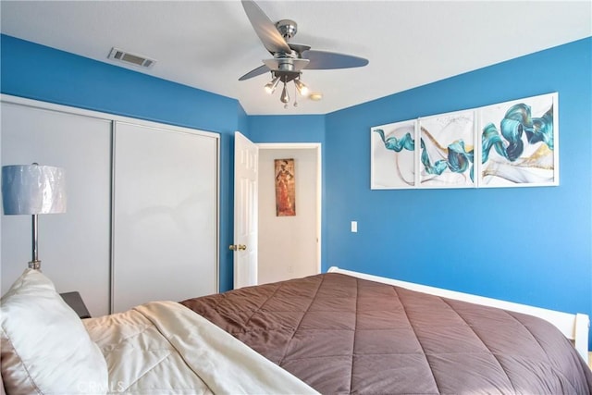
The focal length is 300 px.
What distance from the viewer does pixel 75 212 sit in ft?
7.09

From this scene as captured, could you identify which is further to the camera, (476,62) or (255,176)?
(255,176)

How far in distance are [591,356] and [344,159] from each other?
7.92 feet

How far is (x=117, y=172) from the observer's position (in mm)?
2352

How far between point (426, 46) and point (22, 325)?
2381 millimetres

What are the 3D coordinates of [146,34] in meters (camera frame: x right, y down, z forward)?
(-0.93, -1.01, 1.89)

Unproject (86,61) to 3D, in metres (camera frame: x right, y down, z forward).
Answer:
(-1.51, -0.98, 2.19)

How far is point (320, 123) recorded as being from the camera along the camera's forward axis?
3.55 m

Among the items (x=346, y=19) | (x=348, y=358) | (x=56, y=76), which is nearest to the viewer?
(x=348, y=358)

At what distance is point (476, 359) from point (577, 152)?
1708 millimetres

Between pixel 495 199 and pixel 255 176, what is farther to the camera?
pixel 255 176

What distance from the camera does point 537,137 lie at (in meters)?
2.08

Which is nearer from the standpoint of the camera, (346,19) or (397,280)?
(346,19)

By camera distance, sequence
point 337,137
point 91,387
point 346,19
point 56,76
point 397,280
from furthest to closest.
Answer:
point 337,137, point 397,280, point 56,76, point 346,19, point 91,387

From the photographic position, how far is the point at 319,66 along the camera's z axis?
1808 mm

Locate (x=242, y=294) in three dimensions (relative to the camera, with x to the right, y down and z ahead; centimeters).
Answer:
(-32, 58, 182)

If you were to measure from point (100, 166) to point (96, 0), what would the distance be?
1145mm

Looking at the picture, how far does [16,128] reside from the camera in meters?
1.92

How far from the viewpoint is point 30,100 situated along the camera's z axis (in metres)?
1.96

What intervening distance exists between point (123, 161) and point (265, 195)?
2.37 metres

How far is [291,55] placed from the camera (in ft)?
5.49

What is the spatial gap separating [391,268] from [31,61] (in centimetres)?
322

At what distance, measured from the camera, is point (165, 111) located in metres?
2.61
